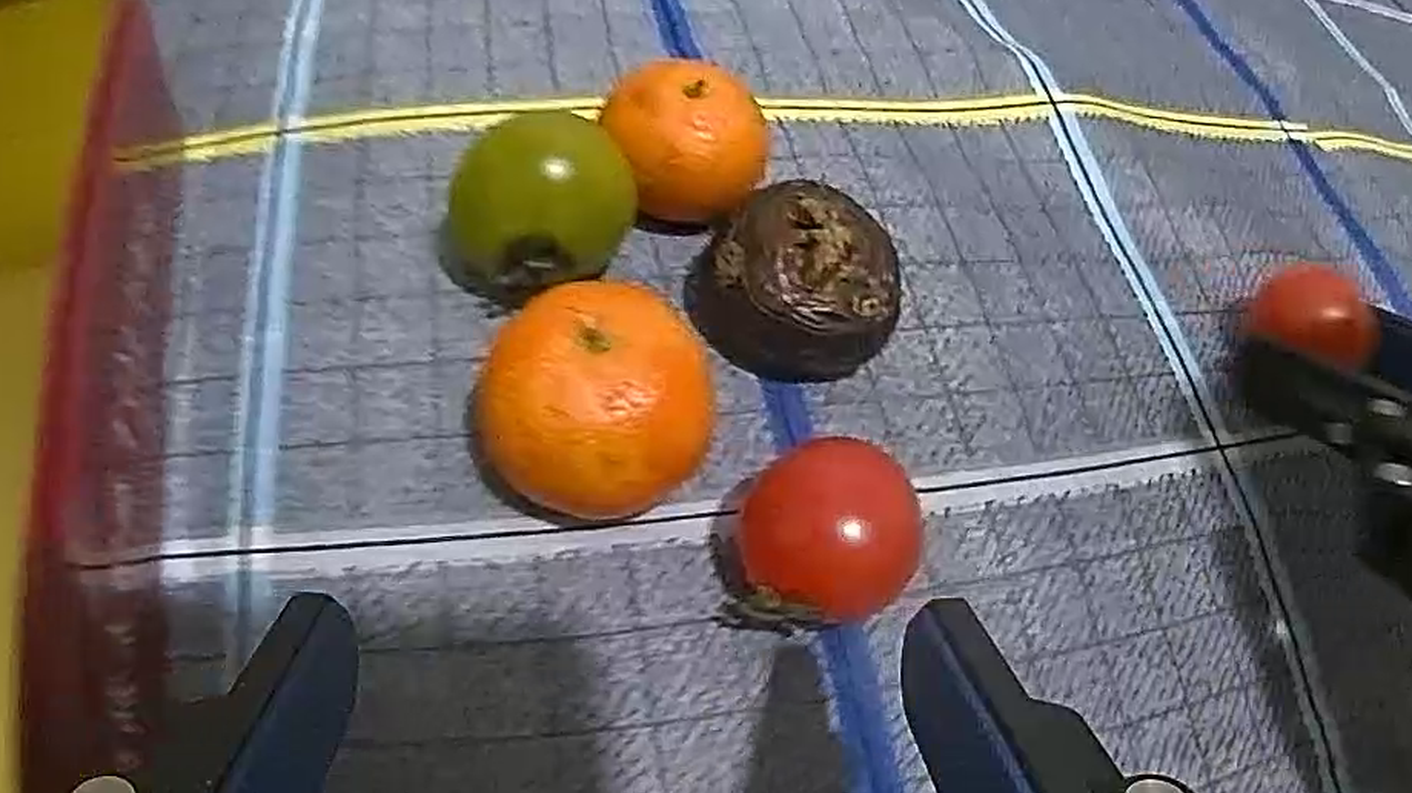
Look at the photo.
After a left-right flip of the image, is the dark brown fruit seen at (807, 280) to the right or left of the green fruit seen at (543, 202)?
left
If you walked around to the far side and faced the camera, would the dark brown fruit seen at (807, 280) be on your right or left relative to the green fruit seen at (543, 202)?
left
